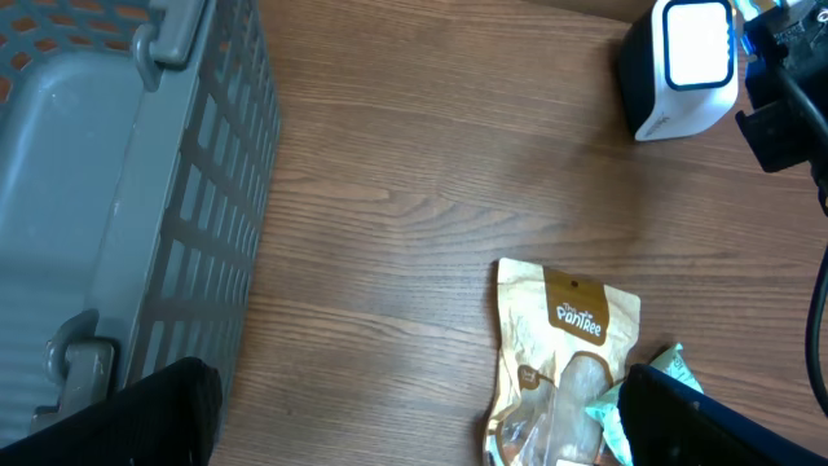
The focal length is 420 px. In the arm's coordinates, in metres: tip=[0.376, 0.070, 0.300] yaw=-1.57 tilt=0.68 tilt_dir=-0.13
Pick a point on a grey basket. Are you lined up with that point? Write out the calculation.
Grey basket: at (194, 194)
Going straight down, the gripper lands at: (380, 341)
Offset right in the picture ≈ -0.096 m
Offset up in the picture ≈ 0.074 m
Picture right, in the arm's axes = (cos(yaw), sin(yaw)) = (cos(-1.57), sin(-1.57)) = (0.001, -1.000)
Picture up, in the arm's axes = (-sin(yaw), cos(yaw)) = (1.000, 0.001)
Move = offset right × picture right + offset up × picture up = -0.096 × (0.001, -1.000) + 0.074 × (1.000, 0.001) = (0.074, 0.096) m
New position = tip + move = (0.376, 0.070) + (0.074, 0.096) = (0.450, 0.166) m
Length of the move = √(0.074² + 0.096²) = 0.121 m
Lined up (within 0.02 m)? 0.121 ≥ 0.02, so no
